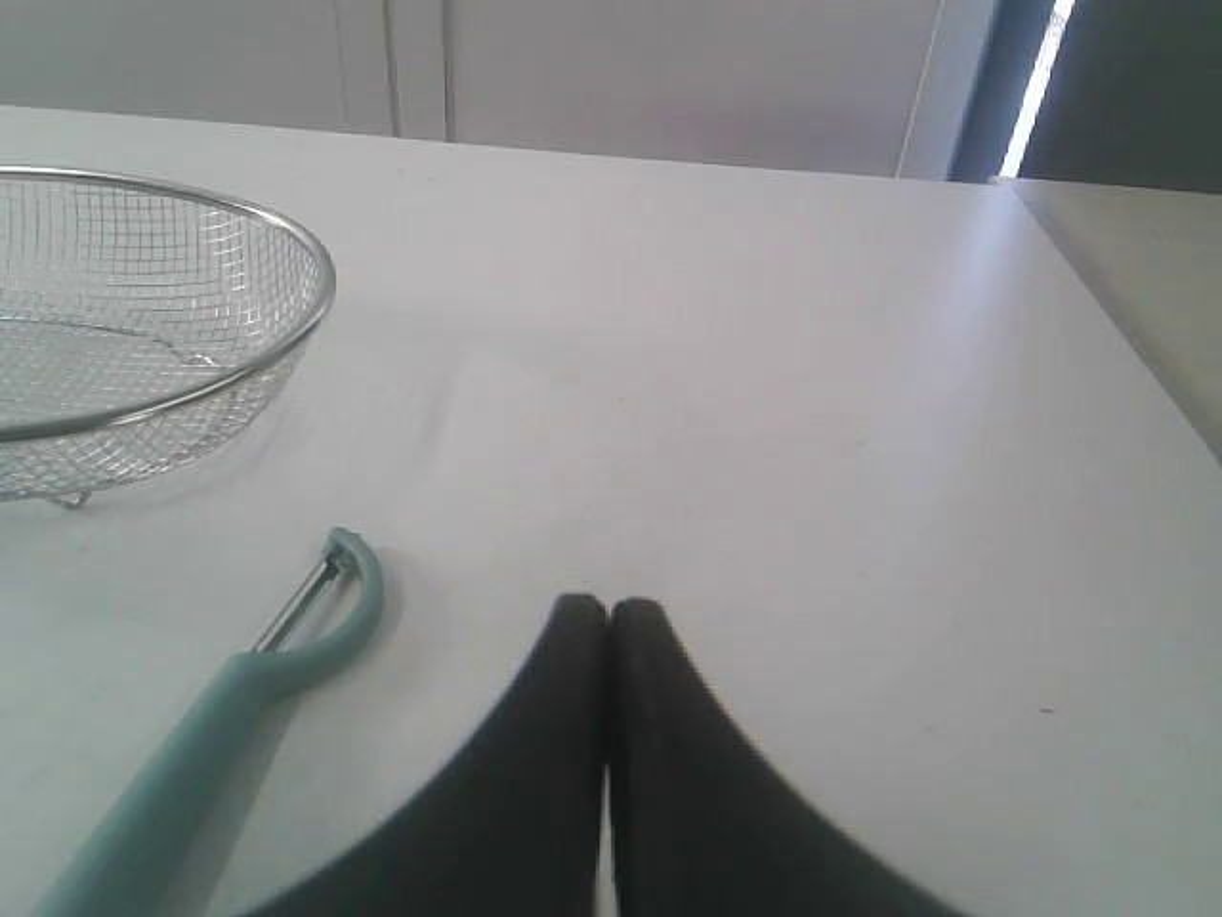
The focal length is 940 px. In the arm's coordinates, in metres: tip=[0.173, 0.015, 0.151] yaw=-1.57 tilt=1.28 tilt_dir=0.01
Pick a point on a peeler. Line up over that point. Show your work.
Peeler: pixel (121, 874)
Spot straight below the gripper: below the image
Gap right in the image ≈ -0.117 m
Gap up in the image ≈ 0.043 m
Image right, in the arm's axes = (cos(yaw), sin(yaw)) = (cos(-1.57), sin(-1.57)) = (0.001, -1.000)
Image up, in the arm's axes = (-sin(yaw), cos(yaw)) = (1.000, 0.001)
Move = gap right * image right + gap up * image up = -0.117 * (0.001, -1.000) + 0.043 * (1.000, 0.001) = (0.043, 0.117) m
Target = tip + move = (0.173, 0.015) + (0.043, 0.117) = (0.216, 0.132) m
Length of the move = sqrt(0.043^2 + 0.117^2) = 0.125 m
Lined up to begin with (within 0.02 m)? 0.125 >= 0.02, so no
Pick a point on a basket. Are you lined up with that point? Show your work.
Basket: pixel (163, 306)
Spot straight below the gripper: below the image
Gap right in the image ≈ -0.219 m
Gap up in the image ≈ 0.333 m
Image right, in the arm's axes = (cos(yaw), sin(yaw)) = (cos(-1.57), sin(-1.57)) = (0.001, -1.000)
Image up, in the arm's axes = (-sin(yaw), cos(yaw)) = (1.000, 0.001)
Move = gap right * image right + gap up * image up = -0.219 * (0.001, -1.000) + 0.333 * (1.000, 0.001) = (0.333, 0.219) m
Target = tip + move = (0.173, 0.015) + (0.333, 0.219) = (0.506, 0.234) m
Length of the move = sqrt(0.333^2 + 0.219^2) = 0.399 m
Lined up (within 0.02 m)? 0.399 >= 0.02, so no
